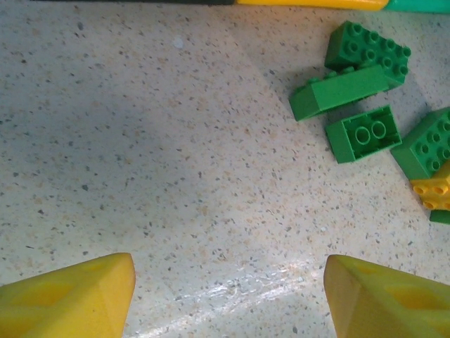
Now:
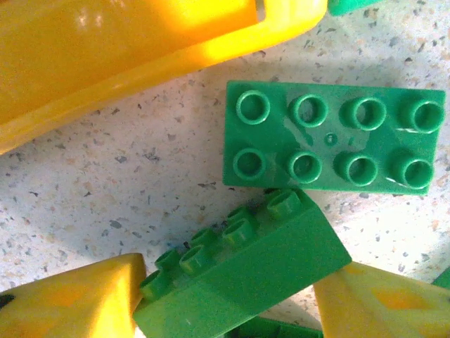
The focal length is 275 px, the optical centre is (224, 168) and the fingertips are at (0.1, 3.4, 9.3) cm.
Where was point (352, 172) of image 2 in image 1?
[385, 62]
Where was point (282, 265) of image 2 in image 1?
[369, 79]
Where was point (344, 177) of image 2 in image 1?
[381, 64]
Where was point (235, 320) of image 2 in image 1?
[353, 95]
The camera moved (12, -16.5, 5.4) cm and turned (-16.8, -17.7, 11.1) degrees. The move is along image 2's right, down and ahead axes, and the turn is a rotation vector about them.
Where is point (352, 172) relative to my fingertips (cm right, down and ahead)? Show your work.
In image 1: (385, 62)
Lens distortion: small
Without the rotation = (385, 62) rotated by (16.8, 17.7, -11.1) degrees = (546, -167)
Disparity in y = -167 - 172 = -339 px
Pixels from centre = -167 - 168 = -335 px
Depth = (focal length · move down - pixels from centre · move ahead) / disparity = (275 · (-16.5) - (-335) · 5.4) / (-339) = (-4537.5 - (-1809)) / (-339) = -2728.5 / (-339) = 8.0 cm
Right of the camera = (x - centre x) · depth / focal length = (352 - 224) · 8.0 / 275 = 3.7 cm
Down from the camera = (y - centre y) · depth / focal length = (172 - 168) · 8.0 / 275 = 0.1 cm
From the fingertips = (right, down, depth) - fingertips = (3.7, 0.1, 8.0) - (0.1, 3.4, 9.3) = (3.6, -3.3, -1.3) cm
Between the fingers? no
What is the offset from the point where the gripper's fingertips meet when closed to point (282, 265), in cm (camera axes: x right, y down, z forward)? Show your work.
In image 1: (369, 79)
Lens distortion: small
Without the rotation = (369, 79) rotated by (16.8, 17.7, -11.1) degrees = (512, -121)
Disparity in y = -121 - 265 = -386 px
Pixels from centre = -121 - 168 = -289 px
Depth = (focal length · move down - pixels from centre · move ahead) / disparity = (275 · (-16.5) - (-289) · 5.4) / (-386) = (-4537.5 - (-1560.6)) / (-386) = -2976.9 / (-386) = 7.7 cm
Right of the camera = (x - centre x) · depth / focal length = (282 - 224) · 7.7 / 275 = 1.6 cm
Down from the camera = (y - centre y) · depth / focal length = (265 - 168) · 7.7 / 275 = 2.7 cm
From the fingertips = (right, down, depth) - fingertips = (1.6, 2.7, 7.7) - (0.1, 3.4, 9.3) = (1.5, -0.7, -1.6) cm
Between the fingers? maybe
